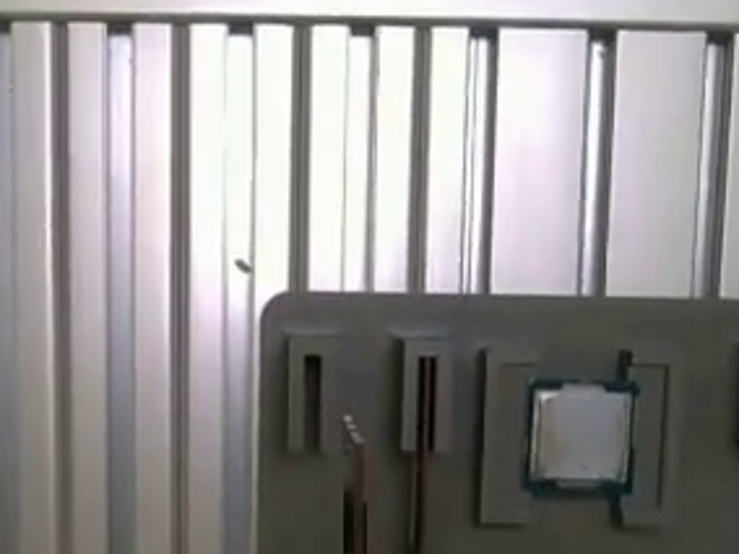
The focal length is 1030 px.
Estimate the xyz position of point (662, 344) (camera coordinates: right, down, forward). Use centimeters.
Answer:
(9.6, 2.3, 34.9)

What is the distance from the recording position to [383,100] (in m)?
0.353

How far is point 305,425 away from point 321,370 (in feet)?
0.069

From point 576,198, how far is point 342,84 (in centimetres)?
8.7

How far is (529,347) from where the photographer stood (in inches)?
13.55

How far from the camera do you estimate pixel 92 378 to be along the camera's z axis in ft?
1.119

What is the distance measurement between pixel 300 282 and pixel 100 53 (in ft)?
0.328

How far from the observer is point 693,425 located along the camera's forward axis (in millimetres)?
352

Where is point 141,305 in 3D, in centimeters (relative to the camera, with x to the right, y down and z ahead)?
(-7.7, 1.0, 34.3)

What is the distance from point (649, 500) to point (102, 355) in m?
0.189

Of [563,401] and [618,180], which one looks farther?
[618,180]

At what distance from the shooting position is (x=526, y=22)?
357 mm

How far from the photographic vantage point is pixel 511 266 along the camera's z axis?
356mm

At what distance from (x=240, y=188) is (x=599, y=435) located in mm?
143

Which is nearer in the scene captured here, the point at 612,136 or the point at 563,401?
the point at 563,401

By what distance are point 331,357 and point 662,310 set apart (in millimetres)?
114

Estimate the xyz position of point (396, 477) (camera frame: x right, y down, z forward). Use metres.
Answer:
(0.009, 0.067, 0.340)

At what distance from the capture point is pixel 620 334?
0.350m

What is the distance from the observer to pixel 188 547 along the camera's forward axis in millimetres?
343

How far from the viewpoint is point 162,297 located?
0.344 meters
